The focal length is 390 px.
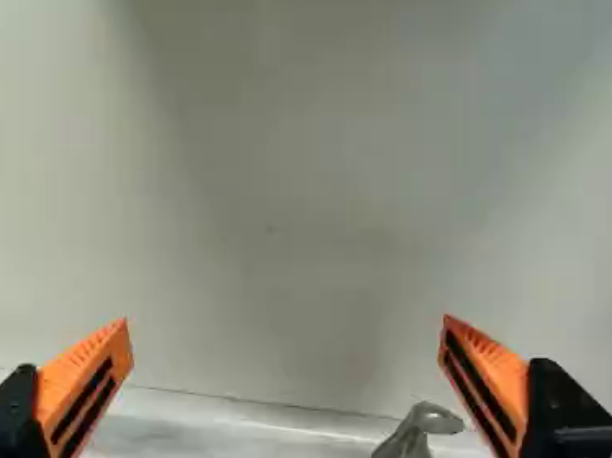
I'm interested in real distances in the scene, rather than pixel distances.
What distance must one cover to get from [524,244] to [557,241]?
0.020 m

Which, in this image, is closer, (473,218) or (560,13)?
(560,13)

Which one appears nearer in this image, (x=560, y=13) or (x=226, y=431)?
(x=560, y=13)

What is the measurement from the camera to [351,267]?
11.75 inches

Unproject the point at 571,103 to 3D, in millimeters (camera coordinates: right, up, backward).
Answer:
(148, 70, -228)

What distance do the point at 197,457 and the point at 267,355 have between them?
6.17 inches

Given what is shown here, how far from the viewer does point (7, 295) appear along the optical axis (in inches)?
14.04

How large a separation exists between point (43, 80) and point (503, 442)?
31.6 centimetres

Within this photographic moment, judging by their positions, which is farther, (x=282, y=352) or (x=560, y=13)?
(x=282, y=352)

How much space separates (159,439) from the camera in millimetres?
397

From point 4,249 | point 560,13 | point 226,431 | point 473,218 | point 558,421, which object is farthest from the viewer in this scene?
point 226,431

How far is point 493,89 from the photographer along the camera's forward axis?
228mm

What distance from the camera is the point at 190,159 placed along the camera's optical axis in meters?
0.268

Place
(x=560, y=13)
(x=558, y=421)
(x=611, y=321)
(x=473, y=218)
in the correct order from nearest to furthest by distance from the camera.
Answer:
(x=558, y=421) < (x=560, y=13) < (x=473, y=218) < (x=611, y=321)

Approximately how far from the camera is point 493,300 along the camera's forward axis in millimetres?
300

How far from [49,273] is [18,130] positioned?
132 mm

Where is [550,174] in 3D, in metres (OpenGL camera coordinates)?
(0.149, 0.033, -0.249)

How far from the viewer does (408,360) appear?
341 mm

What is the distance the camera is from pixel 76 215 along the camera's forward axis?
0.302m

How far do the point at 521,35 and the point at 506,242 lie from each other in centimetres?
13.0

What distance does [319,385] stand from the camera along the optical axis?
1.211 ft

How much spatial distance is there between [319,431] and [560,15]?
1.195 feet

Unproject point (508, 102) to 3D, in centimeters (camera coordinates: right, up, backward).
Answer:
(11.4, 7.2, -23.1)
